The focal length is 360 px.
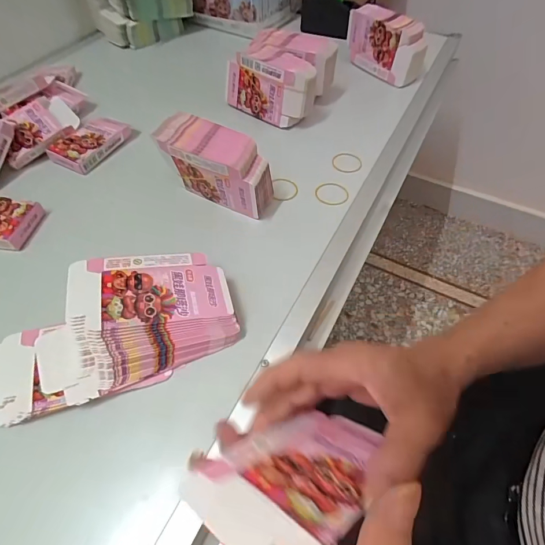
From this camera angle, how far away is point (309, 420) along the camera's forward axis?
277mm

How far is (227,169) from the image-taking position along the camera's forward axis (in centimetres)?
40.6

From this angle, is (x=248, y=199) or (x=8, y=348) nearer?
(x=8, y=348)

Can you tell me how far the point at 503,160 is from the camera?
54.64 inches

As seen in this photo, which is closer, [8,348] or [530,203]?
[8,348]

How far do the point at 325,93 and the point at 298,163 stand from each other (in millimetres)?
128

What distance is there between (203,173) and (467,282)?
118.2 cm

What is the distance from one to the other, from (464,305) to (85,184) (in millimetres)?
1188

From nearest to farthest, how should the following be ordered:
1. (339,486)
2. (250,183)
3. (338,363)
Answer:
(339,486) → (338,363) → (250,183)

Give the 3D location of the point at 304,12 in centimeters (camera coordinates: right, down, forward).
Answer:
(8.1, -65.3, 89.8)

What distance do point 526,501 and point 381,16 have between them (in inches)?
30.61

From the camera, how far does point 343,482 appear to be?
21.6 centimetres

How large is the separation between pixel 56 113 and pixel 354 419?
23.50 inches

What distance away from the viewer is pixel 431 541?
0.339m

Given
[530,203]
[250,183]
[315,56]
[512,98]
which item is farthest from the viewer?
[530,203]

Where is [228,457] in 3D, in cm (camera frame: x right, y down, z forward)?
(-2.8, 11.8, 22.8)

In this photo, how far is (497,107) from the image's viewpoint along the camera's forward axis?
1.227 metres

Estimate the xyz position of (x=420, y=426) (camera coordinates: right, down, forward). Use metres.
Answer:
(0.091, 0.095, 0.221)

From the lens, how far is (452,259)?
1.369 m

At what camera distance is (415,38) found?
66.1 cm

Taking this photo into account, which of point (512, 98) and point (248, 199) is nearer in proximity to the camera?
point (248, 199)

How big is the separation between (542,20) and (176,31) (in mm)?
1022

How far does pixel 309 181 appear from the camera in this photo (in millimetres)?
682
